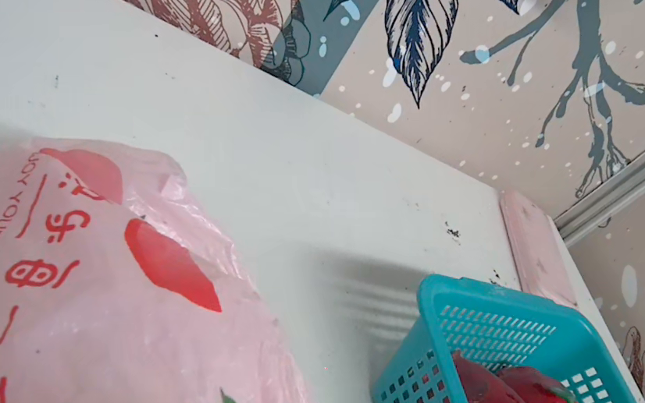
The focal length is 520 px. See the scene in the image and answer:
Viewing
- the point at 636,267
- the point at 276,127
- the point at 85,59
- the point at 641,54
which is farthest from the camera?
the point at 636,267

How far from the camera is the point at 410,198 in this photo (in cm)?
67.2

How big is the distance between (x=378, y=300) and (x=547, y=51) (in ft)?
1.414

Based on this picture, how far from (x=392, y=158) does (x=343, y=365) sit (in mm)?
338

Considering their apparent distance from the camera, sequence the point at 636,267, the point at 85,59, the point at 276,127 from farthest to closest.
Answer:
the point at 636,267, the point at 276,127, the point at 85,59

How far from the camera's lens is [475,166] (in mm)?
847

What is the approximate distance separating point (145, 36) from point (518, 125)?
54.4 cm

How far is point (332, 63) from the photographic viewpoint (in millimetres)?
669

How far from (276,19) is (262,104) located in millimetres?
97

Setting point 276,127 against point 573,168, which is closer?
point 276,127

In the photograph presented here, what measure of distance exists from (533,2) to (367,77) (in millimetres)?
220

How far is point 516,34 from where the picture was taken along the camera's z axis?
27.34 inches

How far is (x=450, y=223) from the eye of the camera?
0.697 m

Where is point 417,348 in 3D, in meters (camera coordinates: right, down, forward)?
(0.069, 0.100, 0.373)

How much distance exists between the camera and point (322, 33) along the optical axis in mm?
641

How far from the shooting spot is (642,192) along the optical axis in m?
0.896

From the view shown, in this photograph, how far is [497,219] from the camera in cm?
79.6

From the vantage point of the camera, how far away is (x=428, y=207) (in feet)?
2.252

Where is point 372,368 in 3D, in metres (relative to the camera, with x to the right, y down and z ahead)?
(0.044, 0.136, 0.446)

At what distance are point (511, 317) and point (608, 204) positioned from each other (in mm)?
591

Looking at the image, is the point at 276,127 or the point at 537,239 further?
the point at 537,239

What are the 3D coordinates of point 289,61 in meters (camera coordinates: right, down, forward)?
(-0.039, -0.157, 0.654)

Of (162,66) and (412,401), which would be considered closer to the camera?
(412,401)
